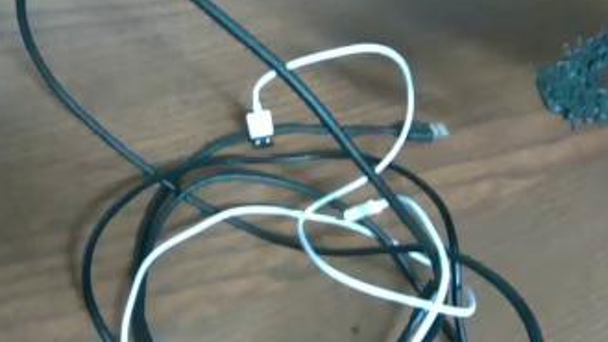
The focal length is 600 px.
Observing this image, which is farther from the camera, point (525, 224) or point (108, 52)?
point (525, 224)

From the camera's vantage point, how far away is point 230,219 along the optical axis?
0.34m

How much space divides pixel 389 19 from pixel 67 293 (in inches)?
11.32

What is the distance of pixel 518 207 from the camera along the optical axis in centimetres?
40.2

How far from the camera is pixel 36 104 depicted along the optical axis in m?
0.33

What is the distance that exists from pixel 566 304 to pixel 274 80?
0.743 ft

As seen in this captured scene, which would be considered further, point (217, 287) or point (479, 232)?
point (479, 232)

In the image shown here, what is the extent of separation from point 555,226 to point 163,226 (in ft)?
0.82

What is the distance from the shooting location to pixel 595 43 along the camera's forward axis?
0.806 ft

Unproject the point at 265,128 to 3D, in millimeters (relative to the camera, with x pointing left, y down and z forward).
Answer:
(25, -25, 365)

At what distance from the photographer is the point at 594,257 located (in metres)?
0.40

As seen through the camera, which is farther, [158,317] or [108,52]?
[108,52]

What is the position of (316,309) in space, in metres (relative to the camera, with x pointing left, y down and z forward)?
(-0.006, 0.076, 0.330)

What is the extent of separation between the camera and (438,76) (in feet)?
1.41

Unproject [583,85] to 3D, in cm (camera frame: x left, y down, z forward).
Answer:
(-10.3, -3.1, 23.9)

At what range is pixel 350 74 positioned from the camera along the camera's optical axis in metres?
0.41

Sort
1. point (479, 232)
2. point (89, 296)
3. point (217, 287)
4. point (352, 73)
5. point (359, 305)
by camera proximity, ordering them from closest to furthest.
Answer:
point (89, 296) → point (217, 287) → point (359, 305) → point (479, 232) → point (352, 73)

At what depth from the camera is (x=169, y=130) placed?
350 millimetres

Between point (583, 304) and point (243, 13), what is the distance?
283mm

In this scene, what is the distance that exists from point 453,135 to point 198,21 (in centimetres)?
18.4

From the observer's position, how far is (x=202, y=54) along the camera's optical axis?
1.247 feet

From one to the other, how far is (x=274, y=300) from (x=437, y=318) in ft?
0.31

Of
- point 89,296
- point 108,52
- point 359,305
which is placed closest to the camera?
point 89,296
